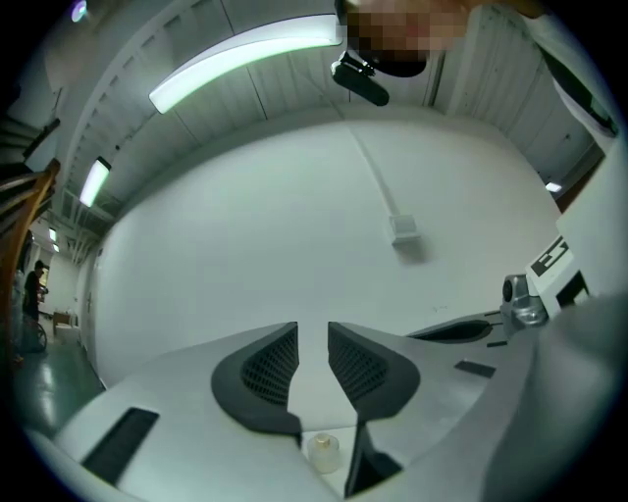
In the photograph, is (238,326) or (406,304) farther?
(238,326)

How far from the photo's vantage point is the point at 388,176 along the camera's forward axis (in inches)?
22.47

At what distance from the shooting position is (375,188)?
1.814 ft

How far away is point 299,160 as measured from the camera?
69.1 cm

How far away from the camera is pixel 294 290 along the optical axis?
44.8cm

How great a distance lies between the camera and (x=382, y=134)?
711mm

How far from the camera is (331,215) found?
53.3 cm

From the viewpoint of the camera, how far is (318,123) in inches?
33.66

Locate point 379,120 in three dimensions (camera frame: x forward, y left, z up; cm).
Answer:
(79.6, -45.9, 93.4)

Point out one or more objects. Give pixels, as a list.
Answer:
- bottle (323,450)

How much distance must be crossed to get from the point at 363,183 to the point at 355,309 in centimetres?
48.8

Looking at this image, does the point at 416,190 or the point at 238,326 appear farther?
the point at 416,190

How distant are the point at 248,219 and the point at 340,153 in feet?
1.827

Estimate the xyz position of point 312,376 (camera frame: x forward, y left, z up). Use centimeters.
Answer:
(34.5, 0.6, -35.5)

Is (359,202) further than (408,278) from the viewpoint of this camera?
Yes

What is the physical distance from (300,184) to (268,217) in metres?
0.204

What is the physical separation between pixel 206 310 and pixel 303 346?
0.388m

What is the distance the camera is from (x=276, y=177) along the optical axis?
66.4 cm
